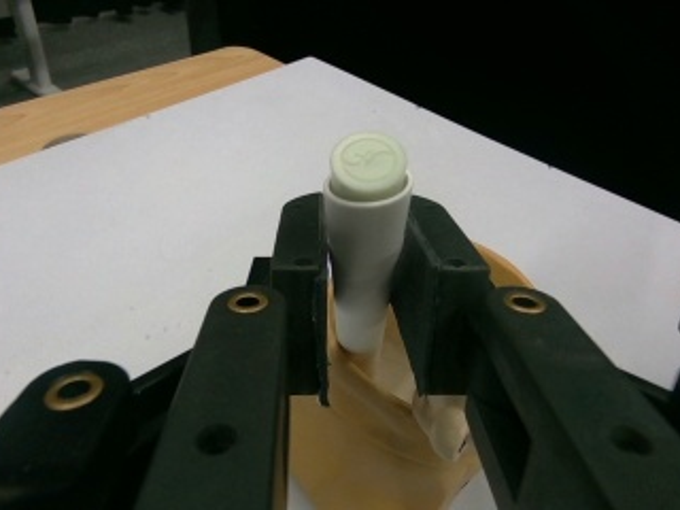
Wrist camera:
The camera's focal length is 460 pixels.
| the surface at (7,81) to the surface at (109,234) dist | 69 inches |
| the surface at (477,209) distance from viewpoint | 13 inches |
| the surface at (109,234) compared to the surface at (617,241), nearer | The surface at (109,234) |
| real distance the surface at (462,311) to the surface at (617,241) | 12 inches |
| depth of the surface at (464,149) | 15 inches |
| the surface at (451,128)-the surface at (7,81) closer to camera | The surface at (451,128) |
| the surface at (462,311) distance from viewpoint | 3 inches |
| direct distance the surface at (477,209)–the surface at (451,128) | 4 inches |
